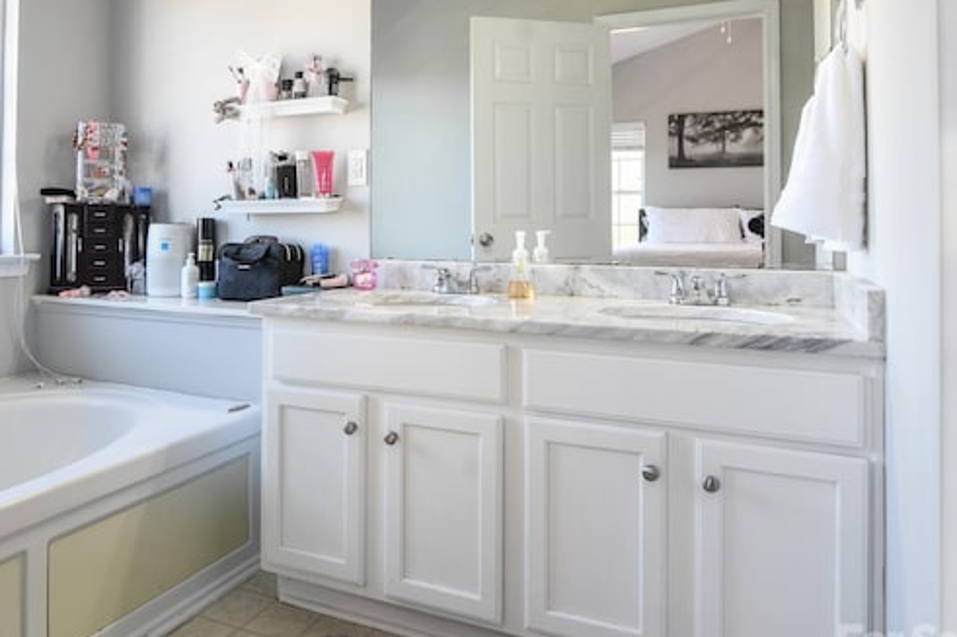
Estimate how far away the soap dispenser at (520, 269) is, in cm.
213.9
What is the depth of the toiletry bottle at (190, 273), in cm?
260.2
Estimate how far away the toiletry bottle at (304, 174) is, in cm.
255.5
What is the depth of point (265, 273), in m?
2.480
